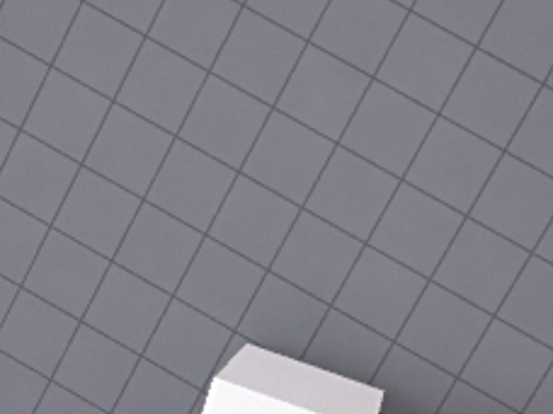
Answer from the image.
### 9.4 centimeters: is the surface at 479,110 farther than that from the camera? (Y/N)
Y

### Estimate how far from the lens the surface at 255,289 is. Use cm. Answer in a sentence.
From the lens, the surface at 255,289 is about 17.3 centimeters away.

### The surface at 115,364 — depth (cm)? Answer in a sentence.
The distance between the lens and the surface at 115,364 is 17.9 centimeters.

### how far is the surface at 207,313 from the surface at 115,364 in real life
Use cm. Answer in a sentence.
The straight-line distance between the surface at 115,364 and the surface at 207,313 is 2.1 centimeters.

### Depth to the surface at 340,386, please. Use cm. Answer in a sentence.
Along the camera's viewing axis, the surface at 340,386 is 16.4 centimeters out.

